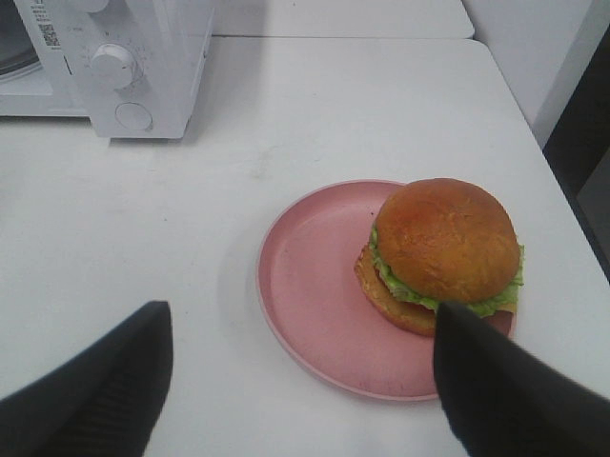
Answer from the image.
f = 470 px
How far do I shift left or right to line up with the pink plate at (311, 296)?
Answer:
right by 10 millimetres
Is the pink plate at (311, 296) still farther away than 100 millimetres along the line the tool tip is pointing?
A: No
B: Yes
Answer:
B: Yes
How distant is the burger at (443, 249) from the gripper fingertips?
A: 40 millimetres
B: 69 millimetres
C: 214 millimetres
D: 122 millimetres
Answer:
C: 214 millimetres
